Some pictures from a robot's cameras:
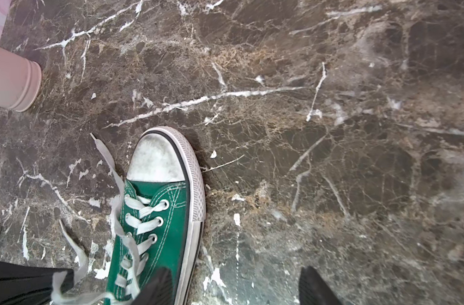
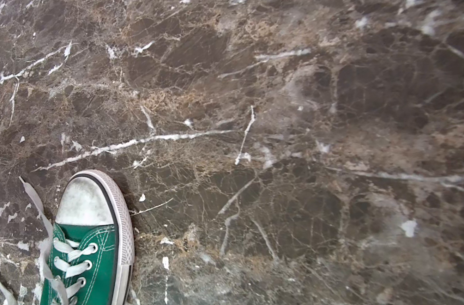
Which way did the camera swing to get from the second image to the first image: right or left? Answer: left
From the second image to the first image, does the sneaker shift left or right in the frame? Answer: right
